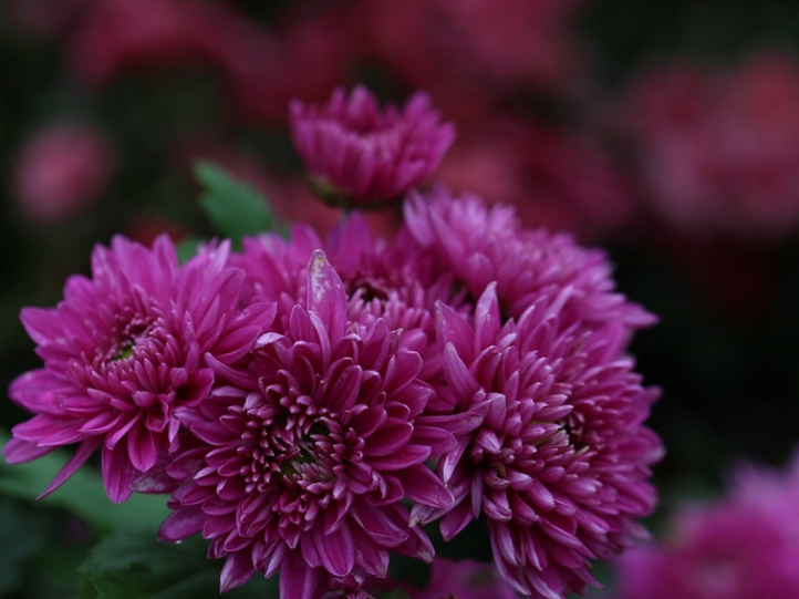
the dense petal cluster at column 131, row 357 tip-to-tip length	2.2 inches.
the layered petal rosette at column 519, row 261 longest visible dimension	2.2 inches.
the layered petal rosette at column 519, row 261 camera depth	11.8 inches.
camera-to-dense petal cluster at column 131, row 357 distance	10.9 inches.
